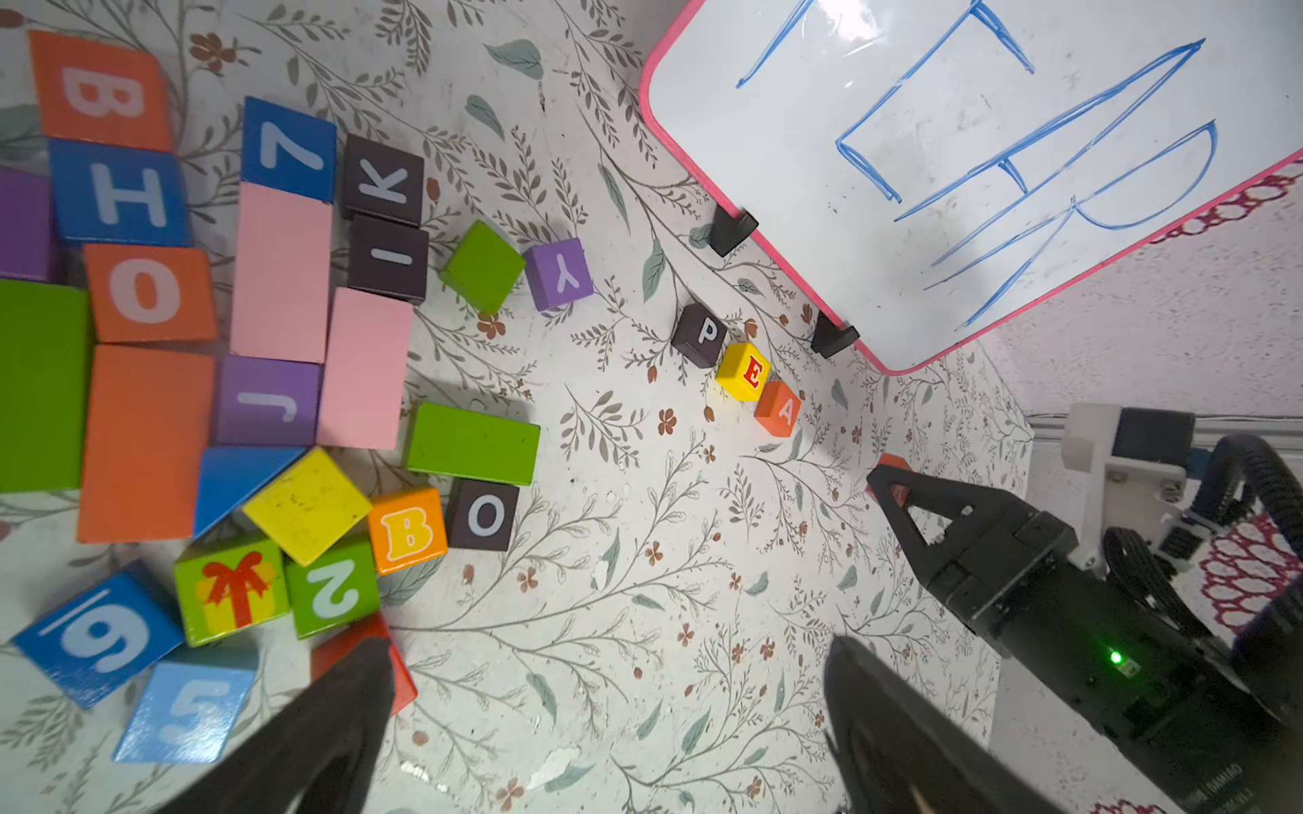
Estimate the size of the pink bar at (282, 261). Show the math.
Actual span ≈ 6.0 cm
Opposite edges: (276, 359), (287, 192)
Span in pixels = sqrt((287 - 276)^2 + (359 - 192)^2) = 167 px
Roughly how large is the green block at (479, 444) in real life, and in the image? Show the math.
Actual span ≈ 5.9 cm
Opposite edges: (409, 435), (536, 453)
Span in pixels = sqrt((536 - 409)^2 + (453 - 435)^2) = 128 px
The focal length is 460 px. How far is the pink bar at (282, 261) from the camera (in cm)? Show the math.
Depth = focal length * actual span / span in pixels = 460 * 6.0 / 167 = 16.5 cm
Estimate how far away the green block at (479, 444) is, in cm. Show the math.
Depth = focal length * actual span / span in pixels = 460 * 5.9 / 128 = 21.2 cm
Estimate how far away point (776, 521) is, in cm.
36.7
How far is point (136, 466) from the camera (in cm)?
15.0
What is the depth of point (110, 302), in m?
0.15
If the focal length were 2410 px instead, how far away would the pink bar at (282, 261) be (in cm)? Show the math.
Depth = focal length * actual span / span in pixels = 2410 * 6.0 / 167 = 86.6 cm
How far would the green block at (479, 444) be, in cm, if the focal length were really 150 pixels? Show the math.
Depth = focal length * actual span / span in pixels = 150 * 5.9 / 128 = 6.9 cm
